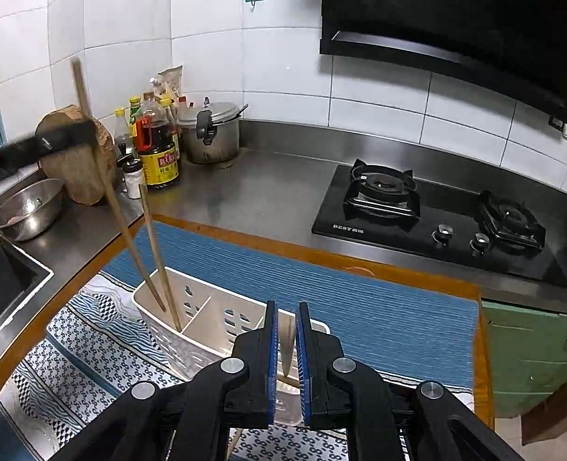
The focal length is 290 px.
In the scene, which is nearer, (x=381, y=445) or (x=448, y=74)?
(x=381, y=445)

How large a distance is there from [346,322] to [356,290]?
61 mm

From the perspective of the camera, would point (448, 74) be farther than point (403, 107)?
No

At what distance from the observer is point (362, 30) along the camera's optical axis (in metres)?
0.683

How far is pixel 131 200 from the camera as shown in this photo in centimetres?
74.9

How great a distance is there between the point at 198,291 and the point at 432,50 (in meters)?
0.881

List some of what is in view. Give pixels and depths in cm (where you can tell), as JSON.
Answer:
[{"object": "gas hob", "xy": [433, 220]}, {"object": "chopstick", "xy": [287, 350]}, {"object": "sink", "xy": [1, 276]}, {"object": "pot", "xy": [215, 132], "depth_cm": 83.3}, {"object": "steel bowl", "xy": [29, 211]}, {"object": "blue patterned cloth", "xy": [377, 318], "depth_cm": 40.1}]

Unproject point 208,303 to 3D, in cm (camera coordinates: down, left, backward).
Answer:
(7.6, 7.8, -28.6)

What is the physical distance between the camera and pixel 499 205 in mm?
688

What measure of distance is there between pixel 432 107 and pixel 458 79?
141 millimetres

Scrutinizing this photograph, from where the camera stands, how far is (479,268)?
545mm

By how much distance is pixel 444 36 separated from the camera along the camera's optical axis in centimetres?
59.6

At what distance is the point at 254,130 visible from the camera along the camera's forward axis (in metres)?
1.023

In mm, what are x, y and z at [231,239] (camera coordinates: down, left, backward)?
(19, 108, -589)

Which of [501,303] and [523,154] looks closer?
[501,303]

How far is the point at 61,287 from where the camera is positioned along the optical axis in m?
0.458

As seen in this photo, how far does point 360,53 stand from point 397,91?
179 mm

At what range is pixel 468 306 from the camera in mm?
385
